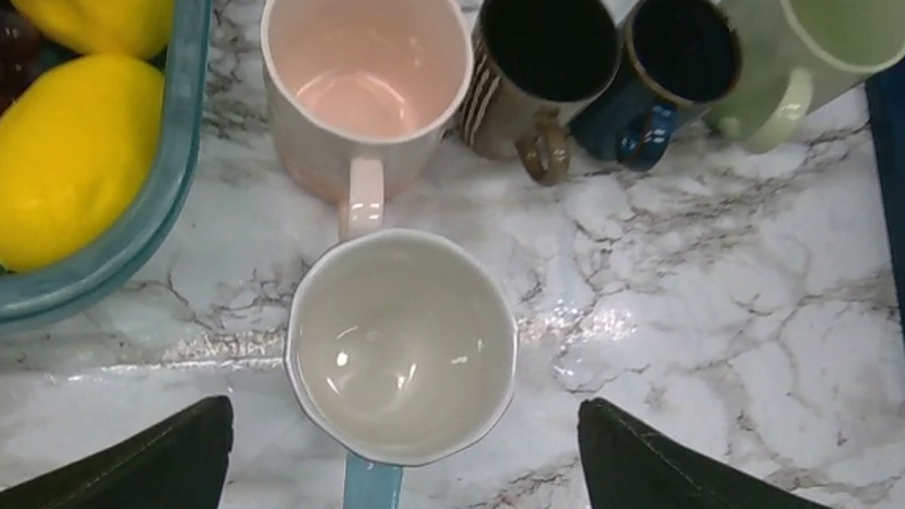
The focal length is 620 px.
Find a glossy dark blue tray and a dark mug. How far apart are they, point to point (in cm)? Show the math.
Glossy dark blue tray: at (899, 93), depth ~ 42.5 cm
Dark mug: at (679, 69), depth ~ 33.7 cm
Offset in the image plane ~ 19.2 cm
Depth offset = 42.5 - 33.7 = 8.8 cm
Total distance = sqrt(offset in the image plane**2 + depth offset**2) = sqrt(19.2**2 + 8.8**2) = 21.1 cm
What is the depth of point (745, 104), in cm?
35.1
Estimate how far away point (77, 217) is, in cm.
23.2
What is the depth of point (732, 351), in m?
0.370
